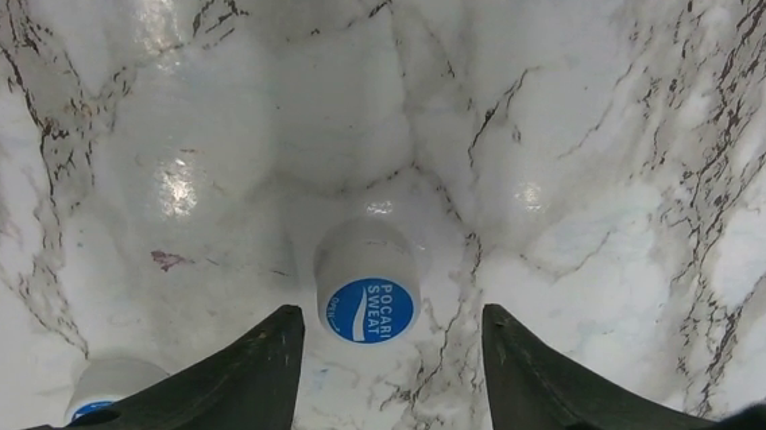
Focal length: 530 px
### If you push the bottle located at (x=107, y=382) sideways from its left side, as seen from the camera, does it move toward the gripper or away from the gripper?
Toward the gripper

### Panning a tight window horizontally from the bottle located at (x=107, y=382) toward the marble located at (x=602, y=101): is that a pan to the left or right?
Right

### If you had to point to where the marble located at (x=602, y=101) isn't, would you point left or right of centre?
Left

